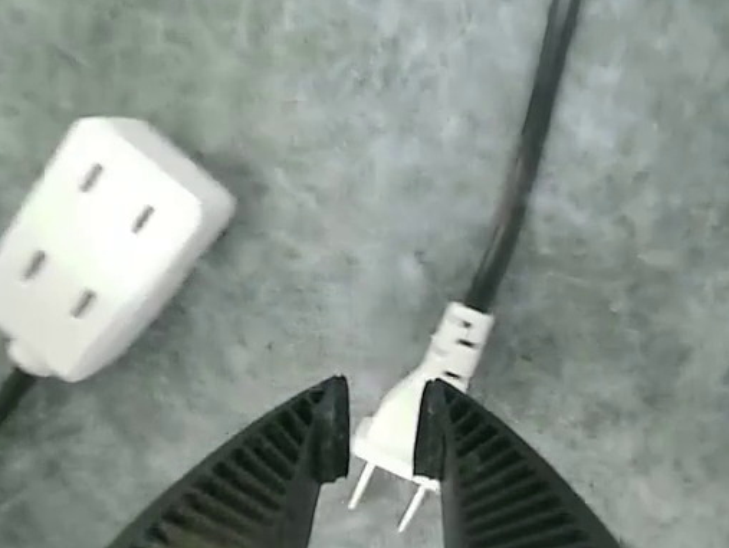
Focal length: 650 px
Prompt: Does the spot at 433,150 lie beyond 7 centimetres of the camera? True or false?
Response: True.

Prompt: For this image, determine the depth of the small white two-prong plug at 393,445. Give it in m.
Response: 0.142 metres.

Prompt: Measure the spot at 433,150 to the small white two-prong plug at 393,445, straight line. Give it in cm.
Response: 6.5 centimetres.

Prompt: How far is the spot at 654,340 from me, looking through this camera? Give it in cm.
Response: 14.0 centimetres.

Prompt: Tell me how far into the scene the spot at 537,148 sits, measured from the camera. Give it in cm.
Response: 13.7 centimetres.

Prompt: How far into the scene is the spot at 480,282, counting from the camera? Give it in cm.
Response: 14.2 centimetres.

